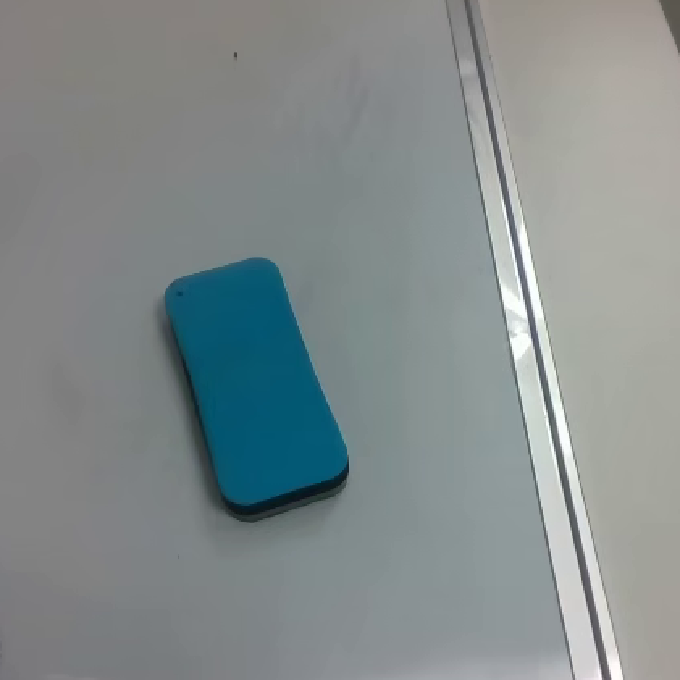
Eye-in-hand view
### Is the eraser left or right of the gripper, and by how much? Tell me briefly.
Something like 5cm to the left.

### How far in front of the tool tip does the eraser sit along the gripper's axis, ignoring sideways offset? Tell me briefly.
29cm forward.

